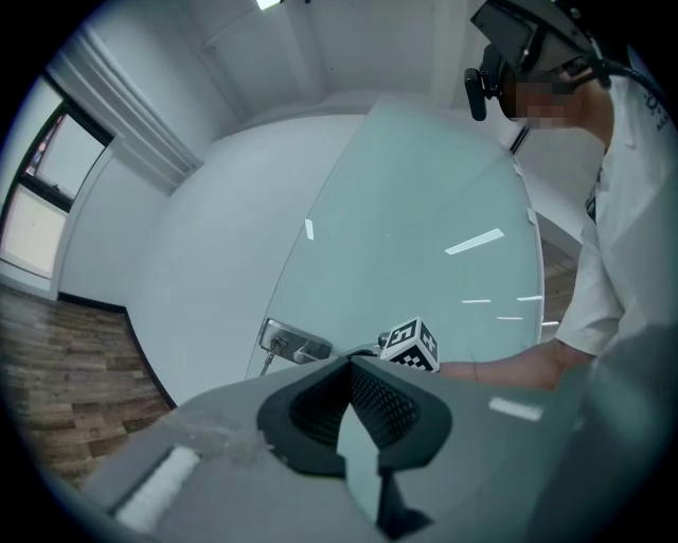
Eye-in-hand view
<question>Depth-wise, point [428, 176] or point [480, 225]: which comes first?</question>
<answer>Point [480, 225], it seems.</answer>
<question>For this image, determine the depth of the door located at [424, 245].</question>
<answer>The door located at [424, 245] sits about 480 millimeters away.</answer>
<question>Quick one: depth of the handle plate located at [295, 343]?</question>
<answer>Its depth is about 338 millimeters.</answer>
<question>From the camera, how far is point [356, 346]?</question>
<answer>It's about 435 millimeters away.</answer>
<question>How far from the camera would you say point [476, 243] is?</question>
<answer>Looks like 454 millimeters.</answer>
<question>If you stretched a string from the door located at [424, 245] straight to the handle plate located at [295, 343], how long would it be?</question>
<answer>Around 468 millimeters.</answer>
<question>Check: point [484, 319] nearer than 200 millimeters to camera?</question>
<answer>no</answer>
